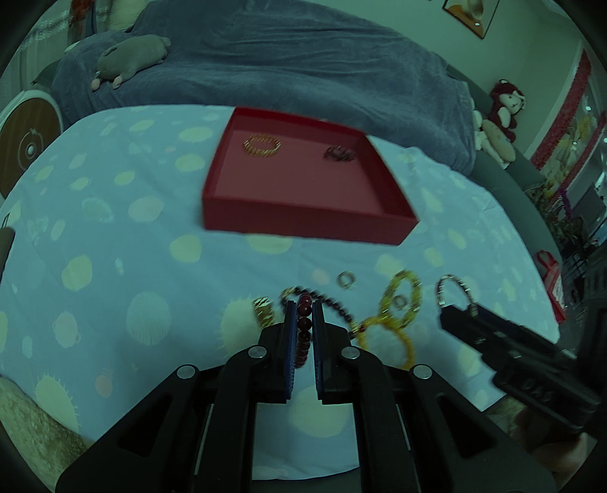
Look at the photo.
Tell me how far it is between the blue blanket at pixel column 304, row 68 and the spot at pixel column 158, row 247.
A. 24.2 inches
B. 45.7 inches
B.

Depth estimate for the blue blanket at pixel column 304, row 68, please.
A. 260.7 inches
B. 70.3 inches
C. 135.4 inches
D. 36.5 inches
D.

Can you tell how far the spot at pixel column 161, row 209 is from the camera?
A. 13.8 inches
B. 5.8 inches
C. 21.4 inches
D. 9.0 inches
D.

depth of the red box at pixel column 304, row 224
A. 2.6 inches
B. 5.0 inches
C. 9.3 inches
C.

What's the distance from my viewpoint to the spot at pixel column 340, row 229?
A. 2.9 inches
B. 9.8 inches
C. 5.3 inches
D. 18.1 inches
B.

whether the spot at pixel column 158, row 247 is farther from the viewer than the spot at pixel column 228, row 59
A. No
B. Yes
A.

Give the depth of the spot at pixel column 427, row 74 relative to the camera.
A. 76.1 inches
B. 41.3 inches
B.

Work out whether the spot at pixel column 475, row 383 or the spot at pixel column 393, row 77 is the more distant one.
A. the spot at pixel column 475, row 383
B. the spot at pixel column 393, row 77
B.

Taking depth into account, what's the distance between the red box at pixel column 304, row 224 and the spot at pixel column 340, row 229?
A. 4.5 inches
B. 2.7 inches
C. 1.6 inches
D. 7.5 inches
C.

